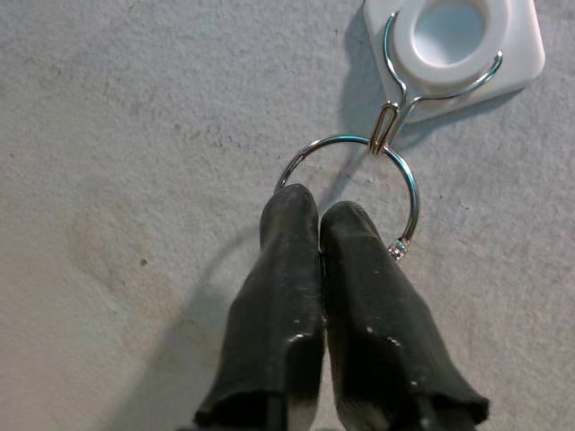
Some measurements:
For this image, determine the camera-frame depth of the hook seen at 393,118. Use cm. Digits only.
10.6
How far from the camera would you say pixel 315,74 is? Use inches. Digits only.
4.8
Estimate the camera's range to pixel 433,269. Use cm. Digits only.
11.9
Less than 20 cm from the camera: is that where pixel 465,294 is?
yes
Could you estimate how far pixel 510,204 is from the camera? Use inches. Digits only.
4.3
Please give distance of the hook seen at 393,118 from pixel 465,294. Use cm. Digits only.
6.1
